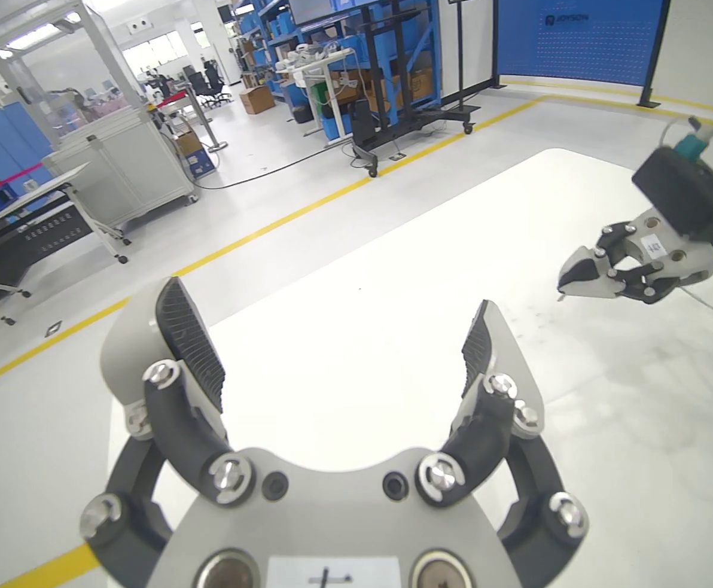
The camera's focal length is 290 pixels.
Prompt: how far away is pixel x=396, y=391 from the camera in this shot
Roughly is fine. Write numbers in words.
Response: three hundred forty-two millimetres

Prompt: Which of pixel x=95, y=482 and pixel x=410, y=108 is at the greater distance from the camera?
Response: pixel x=410, y=108

Prompt: Along the viewing direction, how far away is pixel x=403, y=324? Roughly is fine. Write numbers in words.
Response: four hundred three millimetres

Prompt: Could you check if pixel x=546, y=355 is closer to the camera than 700 millimetres?
Response: yes

Prompt: Depth estimate for pixel x=86, y=497, please. Roughly is fine. Write numbers in words.
Response: one thousand sixty-two millimetres

